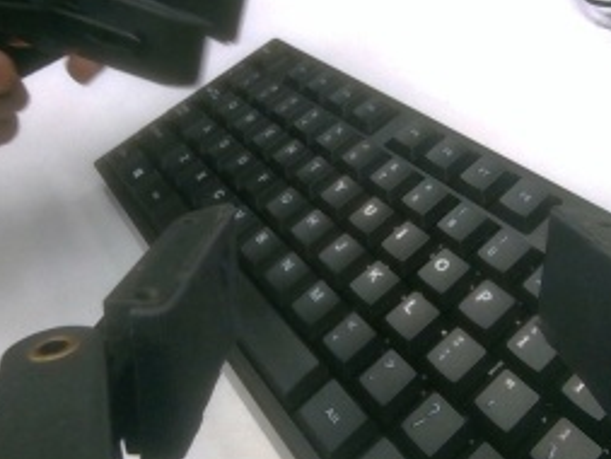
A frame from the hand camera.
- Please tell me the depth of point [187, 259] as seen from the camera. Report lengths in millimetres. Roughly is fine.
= 81
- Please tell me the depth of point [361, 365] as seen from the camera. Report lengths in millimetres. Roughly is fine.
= 167
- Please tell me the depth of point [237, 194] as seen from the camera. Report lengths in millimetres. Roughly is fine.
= 240
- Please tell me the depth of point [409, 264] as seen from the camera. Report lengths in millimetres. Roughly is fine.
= 182
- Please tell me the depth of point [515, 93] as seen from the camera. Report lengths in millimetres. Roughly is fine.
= 250
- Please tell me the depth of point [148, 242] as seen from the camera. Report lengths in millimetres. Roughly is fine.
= 239
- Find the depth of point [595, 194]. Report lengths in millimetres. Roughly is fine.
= 200
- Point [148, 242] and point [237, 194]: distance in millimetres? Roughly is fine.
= 45
